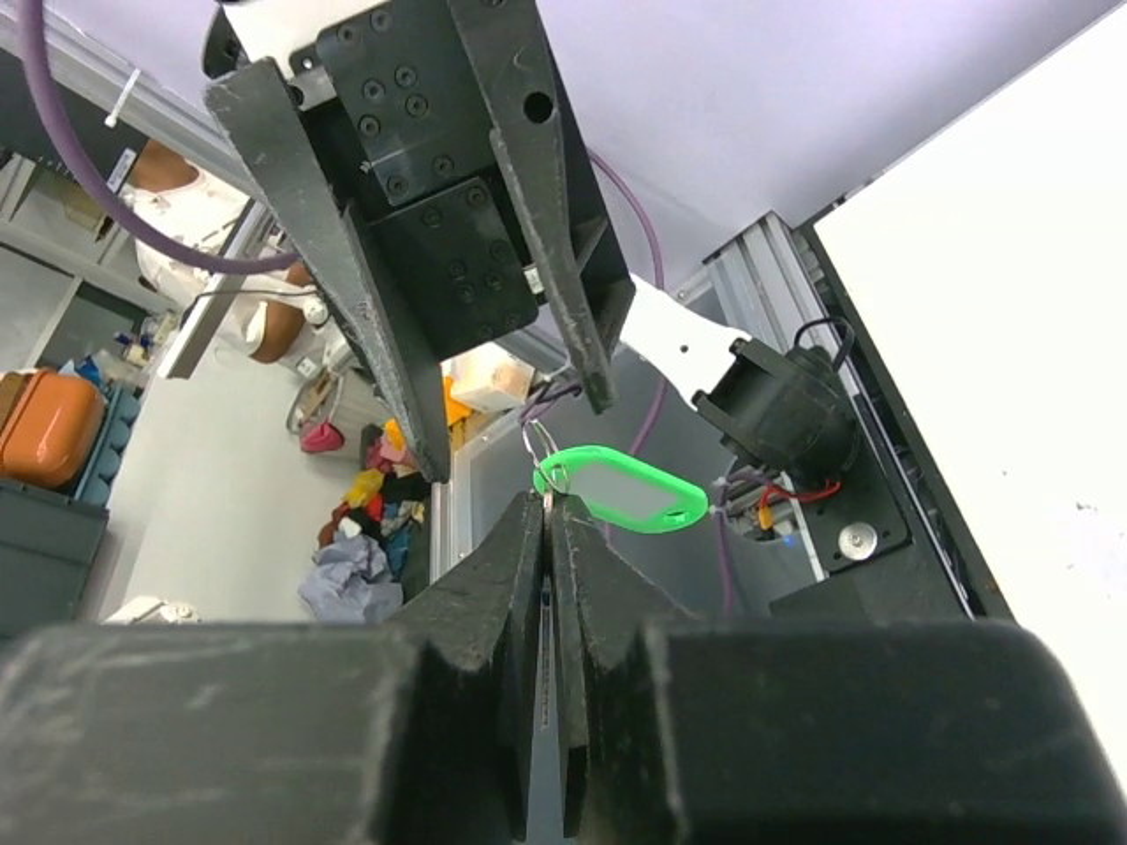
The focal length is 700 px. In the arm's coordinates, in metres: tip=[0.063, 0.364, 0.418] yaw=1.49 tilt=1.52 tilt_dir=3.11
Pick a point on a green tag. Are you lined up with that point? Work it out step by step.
Green tag: at (631, 493)
Going straight down, the gripper lands at: (1076, 765)
Offset right in the image ≈ 0.005 m, after correcting for the viewing angle (in raw pixels, the point is left of the landing spot)
Offset up in the image ≈ 0.010 m
Image right, in the arm's axes = (cos(yaw), sin(yaw)) = (cos(1.49), sin(1.49)) = (0.081, 0.997)
Image up, in the arm's axes = (-sin(yaw), cos(yaw)) = (-0.997, 0.081)
Move = offset right × image right + offset up × image up = 0.005 × (0.081, 0.997) + 0.010 × (-0.997, 0.081) = (-0.010, 0.006) m
Goal = tip + move = (0.063, 0.364) + (-0.010, 0.006) = (0.053, 0.370) m
Length of the move = √((-0.010)² + 0.006²) = 0.012 m
Lined up (within 0.02 m)? 0.012 < 0.02, so yes
